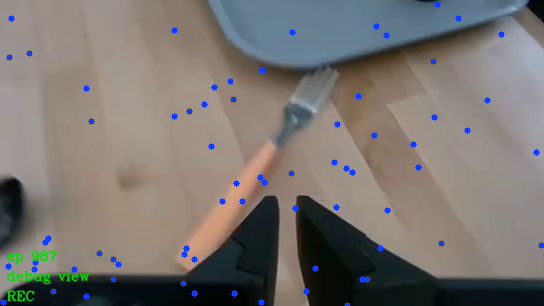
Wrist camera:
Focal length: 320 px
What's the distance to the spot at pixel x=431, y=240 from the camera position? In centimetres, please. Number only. 23.6
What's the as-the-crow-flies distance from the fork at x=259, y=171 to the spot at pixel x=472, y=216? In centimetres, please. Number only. 17.1
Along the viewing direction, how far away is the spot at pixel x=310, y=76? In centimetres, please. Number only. 29.4
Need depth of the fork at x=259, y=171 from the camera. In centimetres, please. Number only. 23.5
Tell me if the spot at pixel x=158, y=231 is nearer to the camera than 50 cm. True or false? True.
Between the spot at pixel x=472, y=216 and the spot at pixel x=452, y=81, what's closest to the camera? spot at pixel x=472, y=216
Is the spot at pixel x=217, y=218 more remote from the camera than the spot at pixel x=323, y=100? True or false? False.
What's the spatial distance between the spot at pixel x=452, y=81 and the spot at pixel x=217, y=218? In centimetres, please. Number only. 26.6
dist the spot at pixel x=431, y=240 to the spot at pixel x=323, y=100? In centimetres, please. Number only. 14.3
